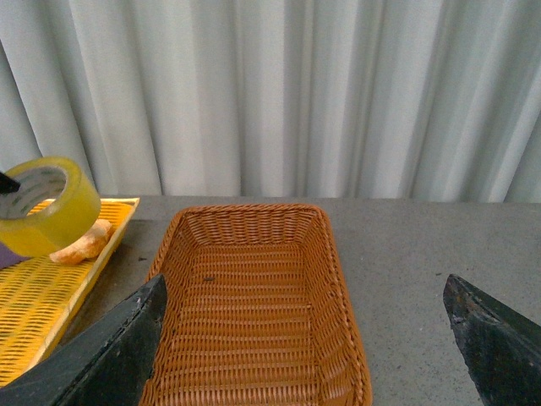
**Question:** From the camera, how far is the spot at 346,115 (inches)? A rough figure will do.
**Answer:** The spot at 346,115 sits about 25 inches away.

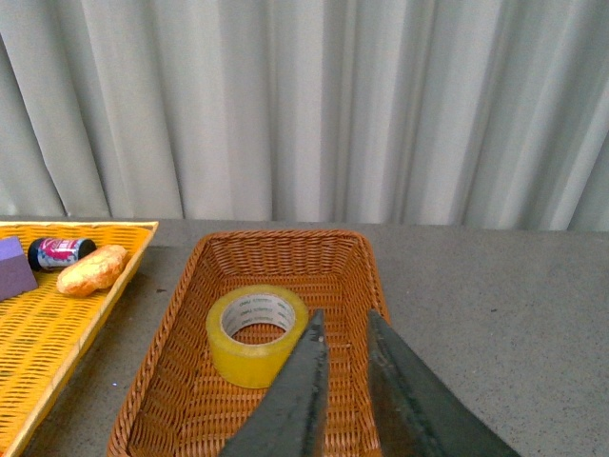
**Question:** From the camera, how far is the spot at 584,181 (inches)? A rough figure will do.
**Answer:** The spot at 584,181 sits about 26 inches away.

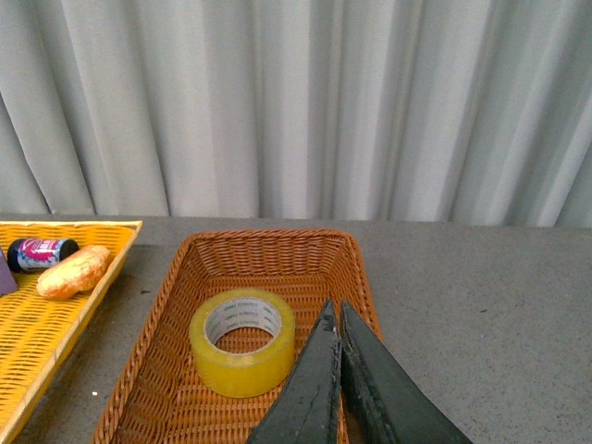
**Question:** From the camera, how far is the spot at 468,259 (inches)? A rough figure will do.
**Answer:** The spot at 468,259 sits about 23 inches away.

